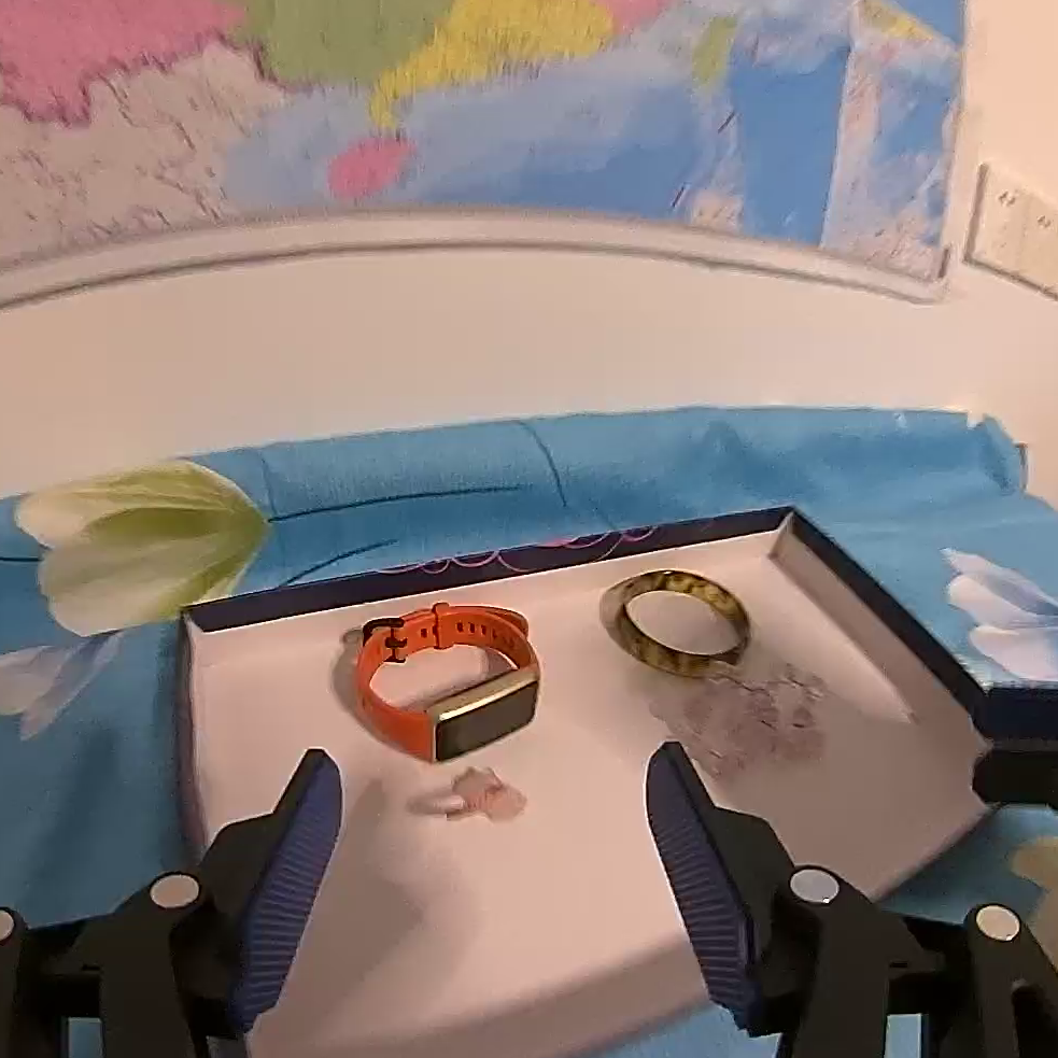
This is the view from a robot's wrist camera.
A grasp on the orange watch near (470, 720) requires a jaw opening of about 0.07 m.
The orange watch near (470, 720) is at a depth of 0.21 m.
